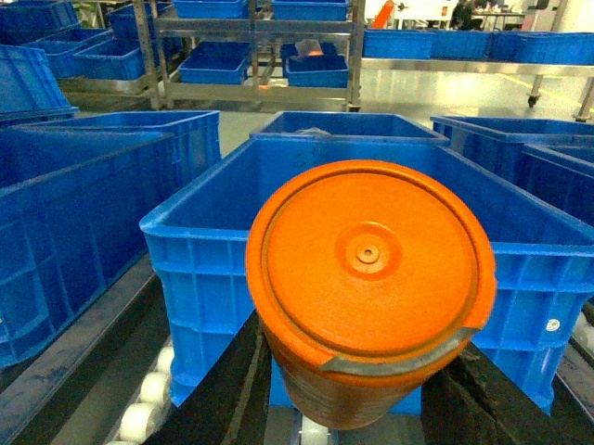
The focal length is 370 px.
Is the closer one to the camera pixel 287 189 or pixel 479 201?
pixel 287 189

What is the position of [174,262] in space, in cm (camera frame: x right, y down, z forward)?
(-8.9, 2.2, 25.6)

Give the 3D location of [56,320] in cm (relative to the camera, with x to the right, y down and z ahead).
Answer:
(-25.5, 9.2, 38.3)

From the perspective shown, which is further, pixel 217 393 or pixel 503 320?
pixel 503 320

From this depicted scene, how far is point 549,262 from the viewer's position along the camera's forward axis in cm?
24.1

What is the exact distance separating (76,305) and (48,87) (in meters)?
0.882

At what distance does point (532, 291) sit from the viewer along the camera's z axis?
9.96 inches

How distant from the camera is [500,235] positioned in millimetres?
372

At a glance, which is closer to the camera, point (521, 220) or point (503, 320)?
point (503, 320)

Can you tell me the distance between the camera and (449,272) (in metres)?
0.064

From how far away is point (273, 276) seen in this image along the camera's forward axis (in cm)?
6.4

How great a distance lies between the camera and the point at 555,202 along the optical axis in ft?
1.832

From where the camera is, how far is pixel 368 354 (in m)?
0.060

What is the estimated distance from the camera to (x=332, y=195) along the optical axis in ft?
0.229

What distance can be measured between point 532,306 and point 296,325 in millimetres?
255

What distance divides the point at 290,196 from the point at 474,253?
0.113 feet

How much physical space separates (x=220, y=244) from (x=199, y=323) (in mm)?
66

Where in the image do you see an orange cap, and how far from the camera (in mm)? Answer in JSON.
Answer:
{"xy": [368, 278], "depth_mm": 64}
